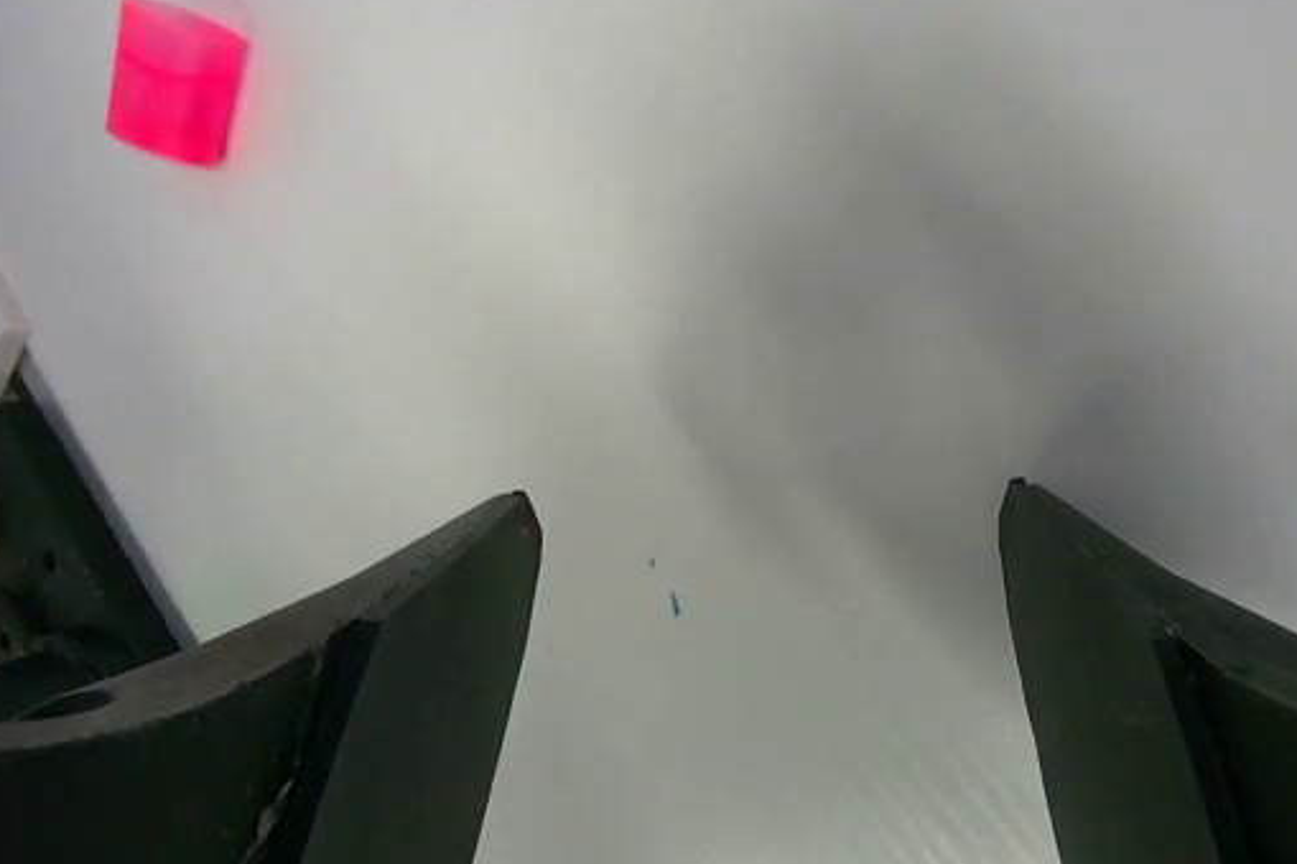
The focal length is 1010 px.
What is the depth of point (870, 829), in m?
0.17
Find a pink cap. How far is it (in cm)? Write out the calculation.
Location: (177, 70)
Endpoints: (156, 153), (188, 12)
Apparent size = √((188 − 156)² + (153 − 12)²) = 145 px
Real size ≈ 3.2 cm
Distance from the camera = focal length × real size / apparent size = 1010 × 3.2 / 145 = 22.3 cm
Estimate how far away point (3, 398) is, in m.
0.30
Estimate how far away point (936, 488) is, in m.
0.16
